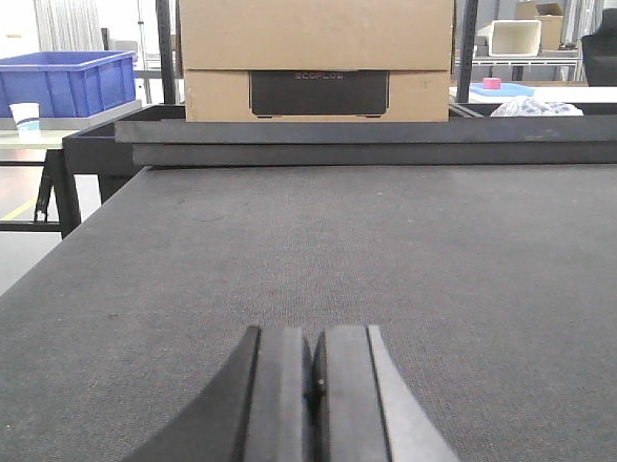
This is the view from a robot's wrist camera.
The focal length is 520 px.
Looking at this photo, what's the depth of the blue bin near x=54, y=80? Roughly 138.4 cm.
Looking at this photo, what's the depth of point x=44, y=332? Roughly 42.8 cm.
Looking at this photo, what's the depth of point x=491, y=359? Roughly 39.0 cm.
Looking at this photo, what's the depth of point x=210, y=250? Roughly 57.7 cm.
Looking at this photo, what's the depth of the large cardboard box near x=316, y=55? Roughly 86.8 cm.
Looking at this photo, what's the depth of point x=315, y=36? Roughly 85.9 cm.
